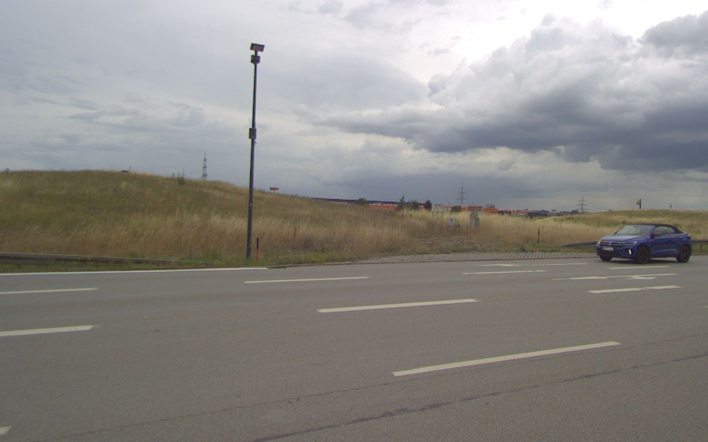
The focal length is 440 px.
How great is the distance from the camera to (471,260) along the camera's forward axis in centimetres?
1563

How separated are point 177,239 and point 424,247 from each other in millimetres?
10176

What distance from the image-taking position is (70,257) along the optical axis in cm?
1312

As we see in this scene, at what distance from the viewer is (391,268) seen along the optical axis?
12928mm

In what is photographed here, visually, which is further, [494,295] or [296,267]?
[296,267]

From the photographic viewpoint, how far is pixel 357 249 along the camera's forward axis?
16767mm

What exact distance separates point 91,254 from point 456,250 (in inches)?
530

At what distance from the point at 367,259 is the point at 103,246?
9.42 metres

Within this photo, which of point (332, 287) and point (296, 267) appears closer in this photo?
point (332, 287)

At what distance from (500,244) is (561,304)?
14.9 m

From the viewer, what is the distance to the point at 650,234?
54.9 ft

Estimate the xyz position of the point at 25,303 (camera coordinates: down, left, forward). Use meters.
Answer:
(1.27, 5.26, 7.61)

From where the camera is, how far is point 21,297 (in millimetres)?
8167

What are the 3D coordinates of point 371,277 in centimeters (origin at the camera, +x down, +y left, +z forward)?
(131, -42, 1070)

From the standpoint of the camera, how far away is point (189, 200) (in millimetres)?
29586

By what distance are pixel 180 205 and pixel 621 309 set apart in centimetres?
2400

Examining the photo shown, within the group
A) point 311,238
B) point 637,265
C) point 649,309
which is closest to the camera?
point 649,309

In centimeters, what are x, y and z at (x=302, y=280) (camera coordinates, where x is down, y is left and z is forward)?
(129, 114, 1022)

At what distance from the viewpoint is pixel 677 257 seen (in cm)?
1753

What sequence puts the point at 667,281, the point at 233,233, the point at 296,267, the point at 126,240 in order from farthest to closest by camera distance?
the point at 233,233 > the point at 126,240 > the point at 296,267 > the point at 667,281

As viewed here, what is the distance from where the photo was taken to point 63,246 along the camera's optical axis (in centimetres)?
1607

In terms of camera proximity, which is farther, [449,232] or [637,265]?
[449,232]

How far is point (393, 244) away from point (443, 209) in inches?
590
